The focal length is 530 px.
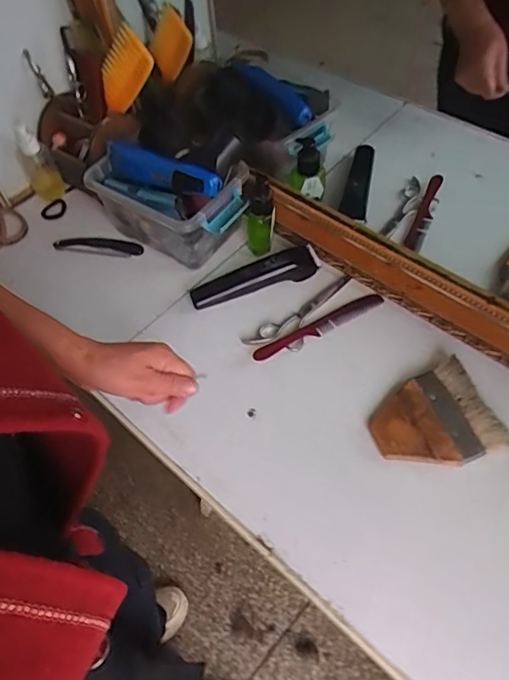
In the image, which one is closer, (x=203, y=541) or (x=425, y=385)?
(x=425, y=385)

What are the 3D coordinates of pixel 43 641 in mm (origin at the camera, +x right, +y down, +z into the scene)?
(-89, 127, 222)

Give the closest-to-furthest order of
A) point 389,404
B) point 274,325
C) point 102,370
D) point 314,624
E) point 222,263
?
point 102,370
point 389,404
point 274,325
point 222,263
point 314,624

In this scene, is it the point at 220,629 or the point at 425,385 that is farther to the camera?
the point at 220,629

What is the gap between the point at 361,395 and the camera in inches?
23.60

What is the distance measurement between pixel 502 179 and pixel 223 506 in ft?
2.015

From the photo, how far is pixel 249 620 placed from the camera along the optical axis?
1.135 meters

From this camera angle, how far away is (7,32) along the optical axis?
73.4 centimetres

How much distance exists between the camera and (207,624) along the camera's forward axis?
1.136 metres

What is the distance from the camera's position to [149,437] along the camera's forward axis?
1.930 ft

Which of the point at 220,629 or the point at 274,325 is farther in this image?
the point at 220,629

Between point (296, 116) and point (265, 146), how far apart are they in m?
0.068

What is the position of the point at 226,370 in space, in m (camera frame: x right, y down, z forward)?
(-0.035, 0.036, 0.638)

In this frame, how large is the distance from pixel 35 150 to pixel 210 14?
0.480m

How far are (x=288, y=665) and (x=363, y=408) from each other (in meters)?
0.773

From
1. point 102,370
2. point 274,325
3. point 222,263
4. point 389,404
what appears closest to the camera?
point 102,370

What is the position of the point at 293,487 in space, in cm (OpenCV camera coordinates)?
(4.1, 15.4, 55.0)

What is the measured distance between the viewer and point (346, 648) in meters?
1.089

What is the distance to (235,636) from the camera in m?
1.120

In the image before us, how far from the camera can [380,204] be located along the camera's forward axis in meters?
0.787

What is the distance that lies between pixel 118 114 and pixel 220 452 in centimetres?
52.1

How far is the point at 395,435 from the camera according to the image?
1.846 ft

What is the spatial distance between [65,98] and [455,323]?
64.4cm
